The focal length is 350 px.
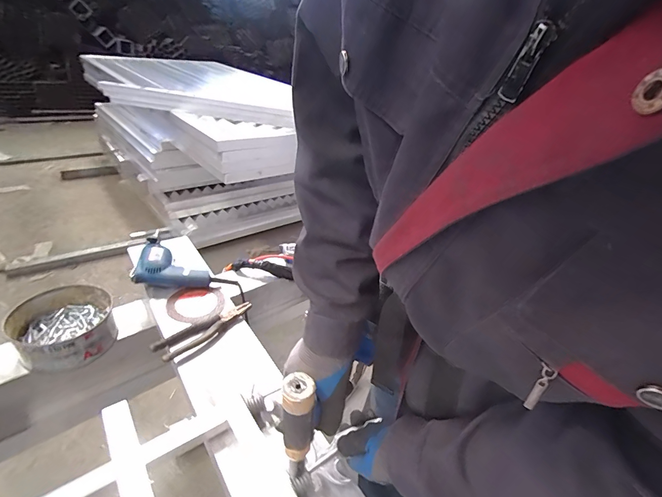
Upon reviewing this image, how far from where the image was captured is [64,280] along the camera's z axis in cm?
178.4

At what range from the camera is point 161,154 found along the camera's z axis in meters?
1.96

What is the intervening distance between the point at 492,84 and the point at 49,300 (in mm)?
866

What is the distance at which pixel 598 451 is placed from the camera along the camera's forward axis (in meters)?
0.26

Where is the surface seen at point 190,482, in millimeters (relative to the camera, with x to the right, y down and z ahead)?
(-424, 704, 1055)

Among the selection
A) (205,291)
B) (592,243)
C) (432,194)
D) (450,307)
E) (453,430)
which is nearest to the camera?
(592,243)

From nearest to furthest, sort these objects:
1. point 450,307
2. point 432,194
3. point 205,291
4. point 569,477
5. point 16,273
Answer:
point 432,194, point 450,307, point 569,477, point 205,291, point 16,273

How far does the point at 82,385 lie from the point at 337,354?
0.60 m

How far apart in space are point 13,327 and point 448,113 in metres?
0.83

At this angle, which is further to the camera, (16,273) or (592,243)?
(16,273)

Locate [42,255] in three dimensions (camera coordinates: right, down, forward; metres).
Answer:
(-1.572, 0.037, 1.903)

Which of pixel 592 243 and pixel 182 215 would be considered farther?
pixel 182 215

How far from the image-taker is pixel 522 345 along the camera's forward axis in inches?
7.92

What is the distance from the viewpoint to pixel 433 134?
8.00 inches

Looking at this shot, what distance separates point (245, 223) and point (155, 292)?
137.7 centimetres

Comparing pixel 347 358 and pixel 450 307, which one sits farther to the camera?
pixel 347 358

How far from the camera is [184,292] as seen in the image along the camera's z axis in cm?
77.2

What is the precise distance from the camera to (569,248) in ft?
0.53

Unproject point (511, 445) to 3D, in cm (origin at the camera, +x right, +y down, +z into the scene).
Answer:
(16.9, 18.4, 32.7)

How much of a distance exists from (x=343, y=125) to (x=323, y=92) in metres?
0.04

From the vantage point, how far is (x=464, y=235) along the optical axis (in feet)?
0.64

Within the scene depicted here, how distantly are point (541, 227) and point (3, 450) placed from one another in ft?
2.96

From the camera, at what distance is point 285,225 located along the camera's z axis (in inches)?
87.22
